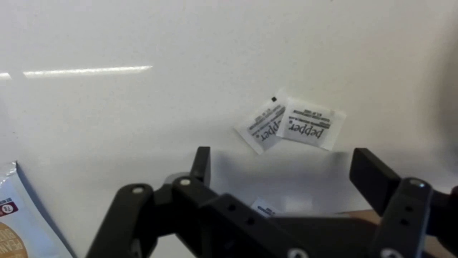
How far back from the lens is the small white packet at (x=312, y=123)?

It's 6.6 inches away.

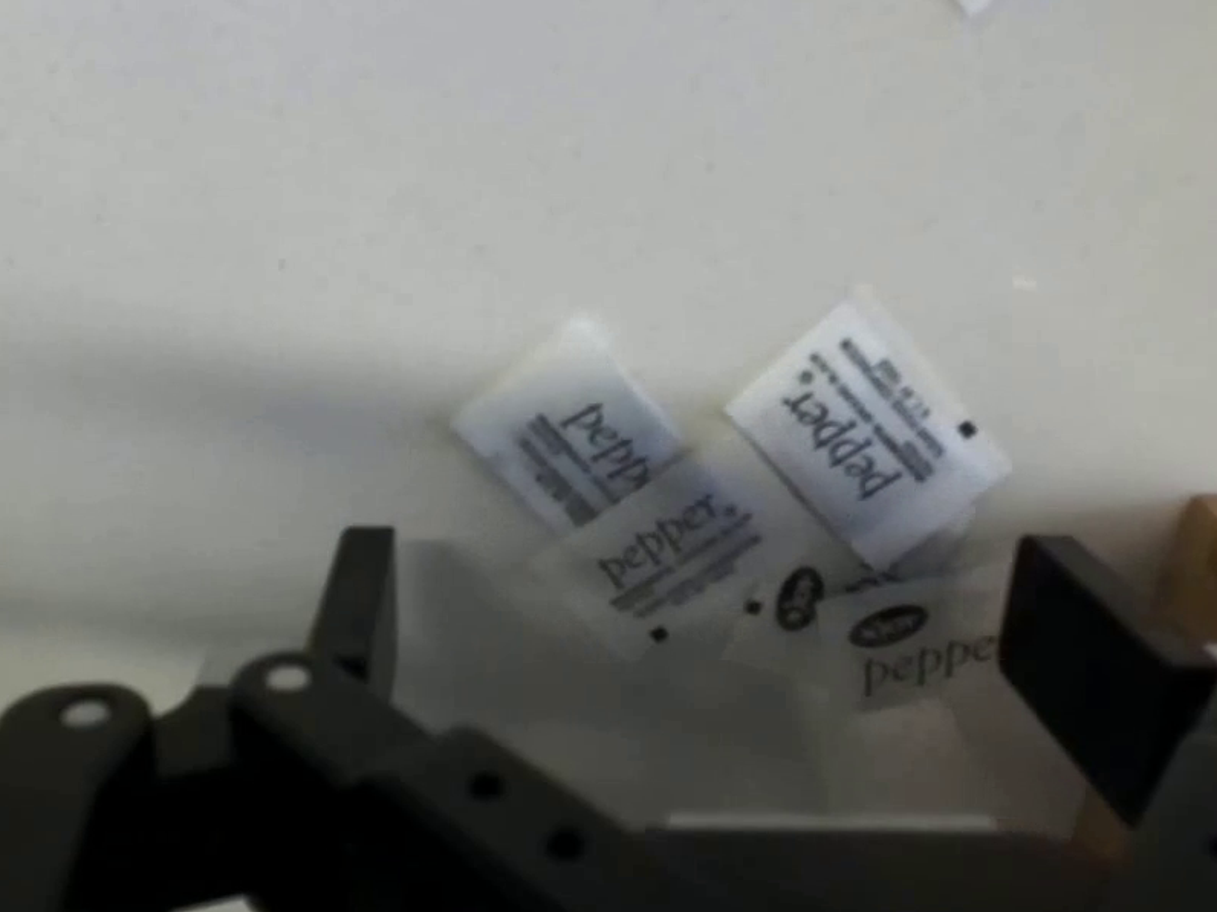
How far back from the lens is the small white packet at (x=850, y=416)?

It's 6.4 inches away.

